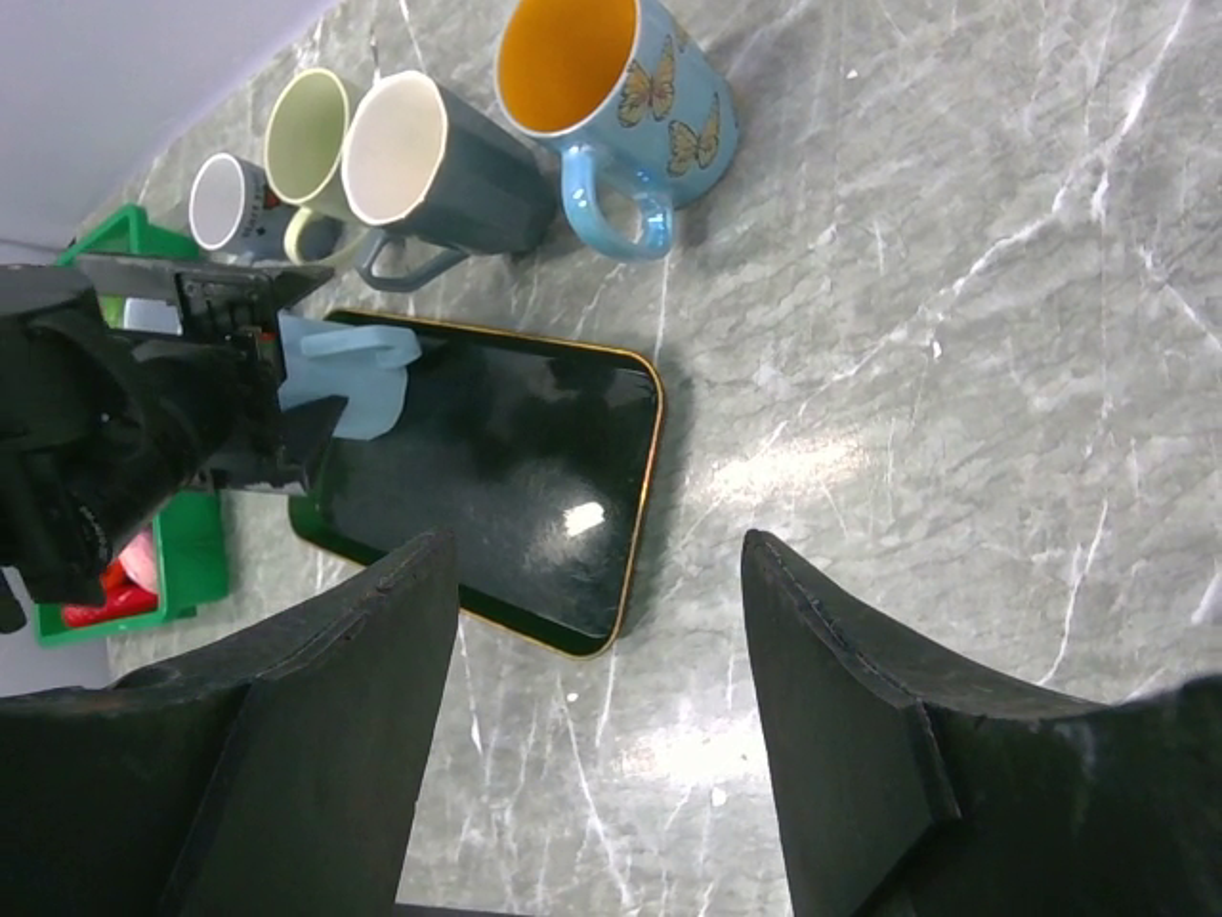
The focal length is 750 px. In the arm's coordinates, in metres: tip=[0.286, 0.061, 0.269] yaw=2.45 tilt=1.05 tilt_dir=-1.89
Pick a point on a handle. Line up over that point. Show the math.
Handle: pixel (583, 163)
Going straight down, the gripper lands at: (906, 522)
Offset right in the picture ≈ -0.117 m
Offset up in the picture ≈ 0.168 m
Picture right, in the arm's axes = (cos(yaw), sin(yaw)) = (cos(2.45), sin(2.45)) = (-0.770, 0.638)
Picture up, in the arm's axes = (-sin(yaw), cos(yaw)) = (-0.638, -0.770)
Move = offset right × picture right + offset up × picture up = -0.117 × (-0.770, 0.638) + 0.168 × (-0.638, -0.770) = (-0.017, -0.204) m
Target = tip + move = (0.286, 0.061) + (-0.017, -0.204) = (0.269, -0.143) m
Distance to move = √((-0.017)² + (-0.204)²) = 0.205 m
Lined up already (within 0.02 m)? 0.205 ≥ 0.02, so no
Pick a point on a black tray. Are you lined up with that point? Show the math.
Black tray: pixel (520, 449)
Going straight down, the gripper lands at: (906, 522)
Offset right in the picture ≈ -0.239 m
Offset up in the picture ≈ 0.045 m
Picture right, in the arm's axes = (cos(yaw), sin(yaw)) = (cos(2.45), sin(2.45)) = (-0.770, 0.638)
Picture up, in the arm's axes = (-sin(yaw), cos(yaw)) = (-0.638, -0.770)
Move = offset right × picture right + offset up × picture up = -0.239 × (-0.770, 0.638) + 0.045 × (-0.638, -0.770) = (0.155, -0.187) m
Target = tip + move = (0.286, 0.061) + (0.155, -0.187) = (0.441, -0.126) m
Distance to move = √(0.155² + (-0.187)²) = 0.243 m
Lined up (within 0.02 m)? 0.243 ≥ 0.02, so no
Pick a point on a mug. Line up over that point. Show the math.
Mug: pixel (652, 128)
Going straight down, the gripper lands at: (906, 522)
Offset right in the picture ≈ -0.092 m
Offset up in the picture ≈ 0.187 m
Picture right, in the arm's axes = (cos(yaw), sin(yaw)) = (cos(2.45), sin(2.45)) = (-0.770, 0.638)
Picture up, in the arm's axes = (-sin(yaw), cos(yaw)) = (-0.638, -0.770)
Move = offset right × picture right + offset up × picture up = -0.092 × (-0.770, 0.638) + 0.187 × (-0.638, -0.770) = (-0.048, -0.203) m
Target = tip + move = (0.286, 0.061) + (-0.048, -0.203) = (0.238, -0.142) m
Distance to move = √((-0.048)² + (-0.203)²) = 0.209 m
Lined up already (within 0.02 m)? 0.209 ≥ 0.02, so no
